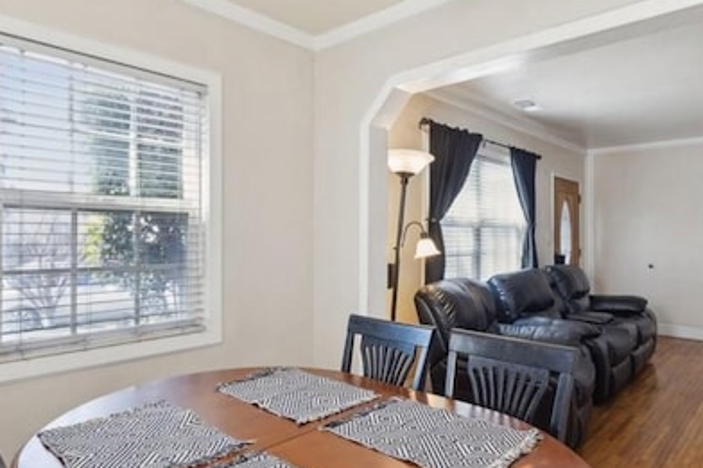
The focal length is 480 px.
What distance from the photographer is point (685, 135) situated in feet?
19.5

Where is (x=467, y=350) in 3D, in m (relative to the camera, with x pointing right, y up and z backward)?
(0.42, -0.42, -1.73)

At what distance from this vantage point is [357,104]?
2.97 m

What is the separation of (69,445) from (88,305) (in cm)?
111

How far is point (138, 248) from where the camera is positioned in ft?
8.06

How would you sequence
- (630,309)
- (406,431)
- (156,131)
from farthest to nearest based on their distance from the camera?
(630,309)
(156,131)
(406,431)

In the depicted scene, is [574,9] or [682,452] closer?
[574,9]

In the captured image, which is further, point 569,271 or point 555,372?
point 569,271

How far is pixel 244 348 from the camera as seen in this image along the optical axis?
2.82 metres

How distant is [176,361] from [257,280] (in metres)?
0.63

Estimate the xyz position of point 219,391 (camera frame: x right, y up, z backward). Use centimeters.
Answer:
(-47, -57, -174)

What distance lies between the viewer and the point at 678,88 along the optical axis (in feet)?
13.5

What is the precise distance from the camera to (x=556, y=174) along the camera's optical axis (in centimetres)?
622

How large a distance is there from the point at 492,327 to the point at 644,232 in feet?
13.1

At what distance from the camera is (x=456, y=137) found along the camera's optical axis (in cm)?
431

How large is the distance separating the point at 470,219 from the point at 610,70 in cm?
175

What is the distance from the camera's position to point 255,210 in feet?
9.48

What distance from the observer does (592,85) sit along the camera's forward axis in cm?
407

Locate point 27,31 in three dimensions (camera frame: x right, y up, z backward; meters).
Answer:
(-1.34, 0.84, -2.09)

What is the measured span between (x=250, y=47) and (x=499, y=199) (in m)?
3.27

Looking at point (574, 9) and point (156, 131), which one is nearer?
point (574, 9)

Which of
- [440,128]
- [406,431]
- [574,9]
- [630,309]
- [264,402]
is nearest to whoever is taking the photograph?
[406,431]

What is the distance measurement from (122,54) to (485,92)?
305 cm
